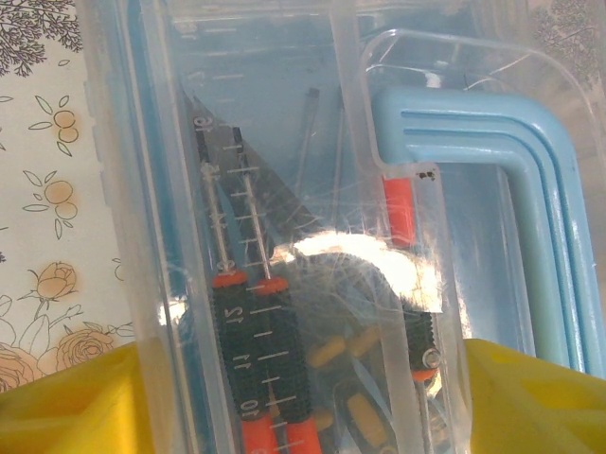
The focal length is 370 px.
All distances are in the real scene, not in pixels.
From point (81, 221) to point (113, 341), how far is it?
0.208 feet

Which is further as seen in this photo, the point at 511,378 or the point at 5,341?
the point at 5,341

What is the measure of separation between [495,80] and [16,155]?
28.6cm

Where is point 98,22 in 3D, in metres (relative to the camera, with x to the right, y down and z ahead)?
(-0.105, -0.103, 0.184)

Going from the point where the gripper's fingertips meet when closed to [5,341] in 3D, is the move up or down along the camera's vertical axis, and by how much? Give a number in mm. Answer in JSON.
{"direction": "down", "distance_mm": 21}

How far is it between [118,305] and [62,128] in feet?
0.31

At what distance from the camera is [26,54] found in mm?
181

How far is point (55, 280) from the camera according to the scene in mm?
182

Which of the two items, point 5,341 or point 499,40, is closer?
point 5,341

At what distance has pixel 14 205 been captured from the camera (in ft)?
0.59

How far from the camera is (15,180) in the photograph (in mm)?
179

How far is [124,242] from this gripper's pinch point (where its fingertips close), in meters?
0.14

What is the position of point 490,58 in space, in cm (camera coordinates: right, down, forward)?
(12.5, -11.5, 24.8)

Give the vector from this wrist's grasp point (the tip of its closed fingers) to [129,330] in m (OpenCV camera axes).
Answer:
(-0.093, 0.019, 0.096)

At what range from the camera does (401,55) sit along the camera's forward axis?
0.23 meters

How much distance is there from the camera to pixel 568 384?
6.7 cm

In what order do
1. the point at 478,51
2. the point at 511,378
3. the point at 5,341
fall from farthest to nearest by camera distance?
the point at 478,51 → the point at 5,341 → the point at 511,378

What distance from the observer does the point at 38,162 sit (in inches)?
7.15

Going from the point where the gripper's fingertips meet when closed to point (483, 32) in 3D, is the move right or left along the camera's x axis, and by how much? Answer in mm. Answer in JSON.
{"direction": "right", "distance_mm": 118}

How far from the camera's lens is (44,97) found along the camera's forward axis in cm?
18.3

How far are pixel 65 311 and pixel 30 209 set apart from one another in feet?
0.18

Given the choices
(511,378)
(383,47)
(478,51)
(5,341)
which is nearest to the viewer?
(511,378)

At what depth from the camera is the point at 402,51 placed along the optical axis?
226 millimetres

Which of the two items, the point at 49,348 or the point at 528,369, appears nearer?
the point at 528,369

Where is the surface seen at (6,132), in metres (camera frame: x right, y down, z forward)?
(-0.147, -0.046, 0.179)

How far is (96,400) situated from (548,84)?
31.3 centimetres
